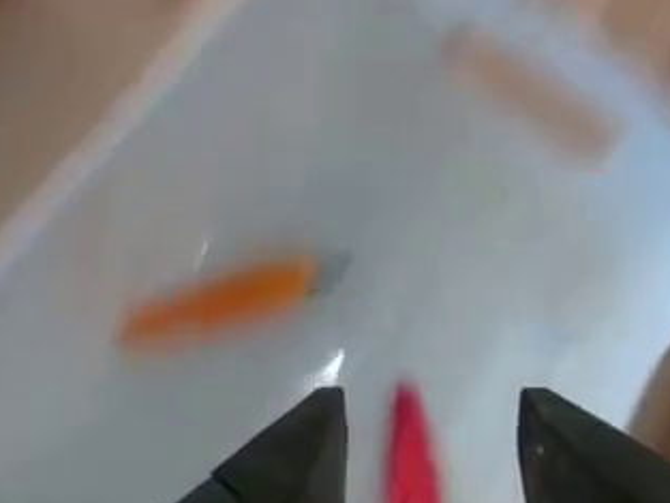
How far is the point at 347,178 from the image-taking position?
235 mm

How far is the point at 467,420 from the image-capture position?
8.42 inches

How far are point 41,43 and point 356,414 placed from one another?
153mm

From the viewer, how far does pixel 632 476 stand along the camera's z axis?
7.0 cm

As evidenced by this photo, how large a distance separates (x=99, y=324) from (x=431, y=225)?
0.110 meters

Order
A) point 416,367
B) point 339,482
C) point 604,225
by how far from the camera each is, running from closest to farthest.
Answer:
1. point 339,482
2. point 416,367
3. point 604,225

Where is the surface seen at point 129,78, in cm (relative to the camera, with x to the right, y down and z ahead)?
(-6.6, -5.6, 23.4)

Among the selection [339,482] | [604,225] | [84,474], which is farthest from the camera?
[604,225]

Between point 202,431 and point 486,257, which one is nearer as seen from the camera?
point 202,431

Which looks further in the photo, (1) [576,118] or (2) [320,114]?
(1) [576,118]

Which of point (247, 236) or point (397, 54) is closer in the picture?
point (247, 236)

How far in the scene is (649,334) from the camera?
9.70 inches

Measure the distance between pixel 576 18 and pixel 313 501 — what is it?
27.2 cm

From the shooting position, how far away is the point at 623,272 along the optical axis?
25.3 cm

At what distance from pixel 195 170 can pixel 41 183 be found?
45 mm

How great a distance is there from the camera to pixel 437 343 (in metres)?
0.220

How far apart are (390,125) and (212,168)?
6.6cm

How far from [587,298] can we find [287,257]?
110 mm

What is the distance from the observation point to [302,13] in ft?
0.848

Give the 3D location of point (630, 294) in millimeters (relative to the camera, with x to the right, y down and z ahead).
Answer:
(110, 16, 250)

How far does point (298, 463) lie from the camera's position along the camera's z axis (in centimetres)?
7.5

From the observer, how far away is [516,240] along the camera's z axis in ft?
0.804

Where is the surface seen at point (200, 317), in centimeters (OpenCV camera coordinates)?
(-3.9, 2.0, 20.7)
